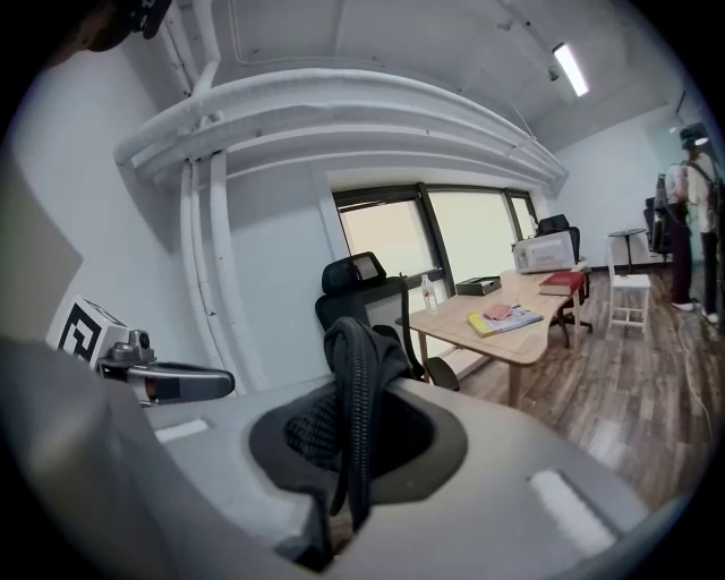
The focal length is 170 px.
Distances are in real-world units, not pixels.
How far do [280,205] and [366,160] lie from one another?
70.1 cm

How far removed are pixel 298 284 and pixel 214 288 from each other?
0.45 metres

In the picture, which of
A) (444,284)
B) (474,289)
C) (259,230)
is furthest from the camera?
(444,284)

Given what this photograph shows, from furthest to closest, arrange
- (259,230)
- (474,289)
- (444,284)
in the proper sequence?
(444,284), (474,289), (259,230)

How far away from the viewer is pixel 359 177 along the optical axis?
117.3 cm

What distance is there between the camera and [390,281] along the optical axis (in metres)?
0.92

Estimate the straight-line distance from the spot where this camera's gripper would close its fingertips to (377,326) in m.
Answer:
0.81

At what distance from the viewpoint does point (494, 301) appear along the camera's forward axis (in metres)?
0.80

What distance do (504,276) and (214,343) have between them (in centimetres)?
197.1

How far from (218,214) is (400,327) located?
3.600ft

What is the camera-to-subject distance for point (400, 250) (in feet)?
4.92

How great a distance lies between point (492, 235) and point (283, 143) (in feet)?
7.86

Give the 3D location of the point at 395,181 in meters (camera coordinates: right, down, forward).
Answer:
(0.284, -0.974, 1.386)

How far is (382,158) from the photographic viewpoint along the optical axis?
3.673ft

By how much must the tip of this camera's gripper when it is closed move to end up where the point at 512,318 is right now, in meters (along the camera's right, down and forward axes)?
(0.572, 0.058, 0.424)

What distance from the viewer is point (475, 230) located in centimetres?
176.2

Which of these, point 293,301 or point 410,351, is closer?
point 410,351

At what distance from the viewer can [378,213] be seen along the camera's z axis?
1.44m

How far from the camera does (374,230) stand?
1434mm

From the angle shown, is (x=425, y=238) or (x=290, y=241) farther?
(x=425, y=238)

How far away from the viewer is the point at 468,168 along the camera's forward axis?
1.37m

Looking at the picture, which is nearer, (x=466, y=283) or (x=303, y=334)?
(x=303, y=334)

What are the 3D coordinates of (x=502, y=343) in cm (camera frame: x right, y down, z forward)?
(44.3, 17.4, 45.1)

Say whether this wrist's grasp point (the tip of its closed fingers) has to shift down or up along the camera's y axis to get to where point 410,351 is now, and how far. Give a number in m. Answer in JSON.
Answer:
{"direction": "down", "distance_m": 0.268}

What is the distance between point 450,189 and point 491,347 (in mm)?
1854

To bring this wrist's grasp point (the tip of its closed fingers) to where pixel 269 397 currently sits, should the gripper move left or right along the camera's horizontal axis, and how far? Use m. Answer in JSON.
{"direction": "left", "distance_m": 0.040}

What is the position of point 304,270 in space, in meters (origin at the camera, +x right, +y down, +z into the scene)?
(-0.356, -0.116, 0.979)
